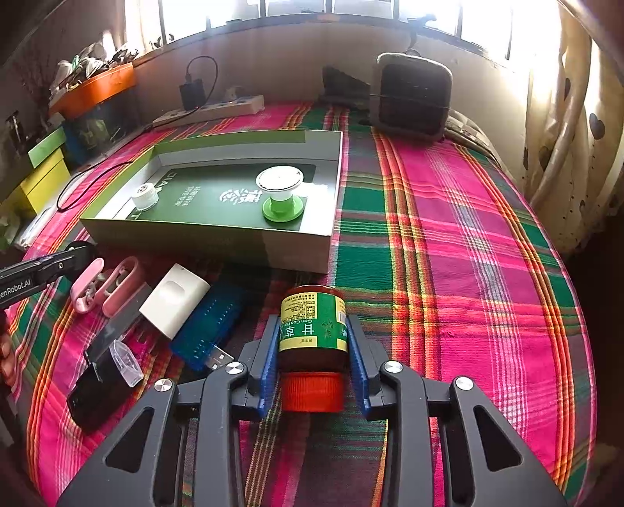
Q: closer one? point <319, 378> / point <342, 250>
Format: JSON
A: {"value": "point <319, 378>"}
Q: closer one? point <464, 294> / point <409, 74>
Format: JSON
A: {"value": "point <464, 294>"}
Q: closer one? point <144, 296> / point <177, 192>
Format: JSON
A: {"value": "point <144, 296>"}
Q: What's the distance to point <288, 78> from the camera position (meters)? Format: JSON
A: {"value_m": 0.404}
